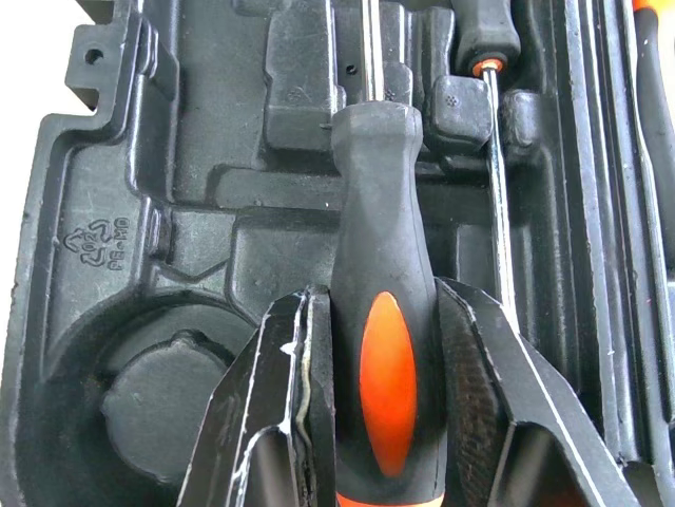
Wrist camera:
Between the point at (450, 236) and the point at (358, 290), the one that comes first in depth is the point at (358, 290).
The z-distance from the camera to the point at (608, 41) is 11.8 cm.
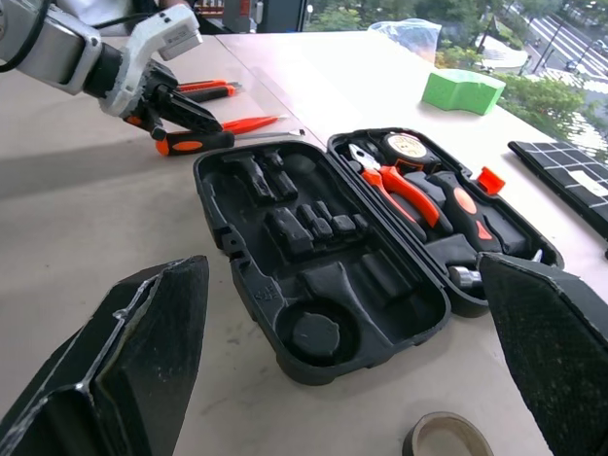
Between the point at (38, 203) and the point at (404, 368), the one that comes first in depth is the point at (404, 368).
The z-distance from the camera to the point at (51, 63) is 30.3 cm.
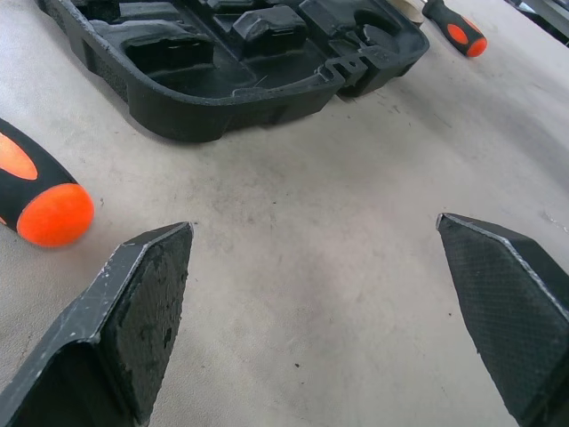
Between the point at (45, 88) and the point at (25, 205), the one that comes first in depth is the point at (25, 205).
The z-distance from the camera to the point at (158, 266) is 7.5 cm.
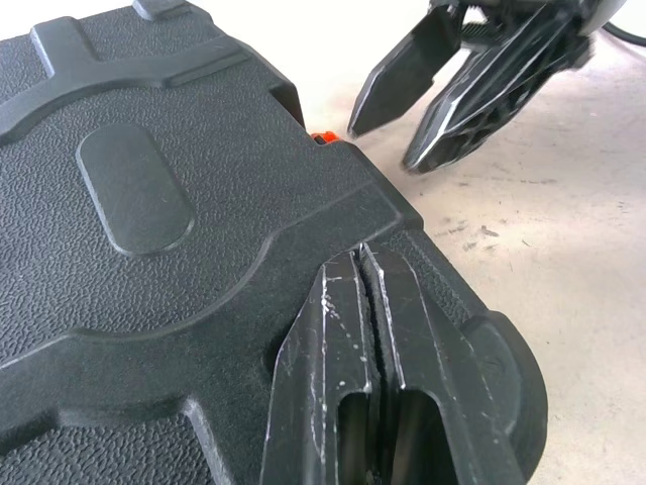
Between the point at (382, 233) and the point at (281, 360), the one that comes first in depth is the point at (281, 360).
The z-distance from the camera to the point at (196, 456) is 7.9 cm.
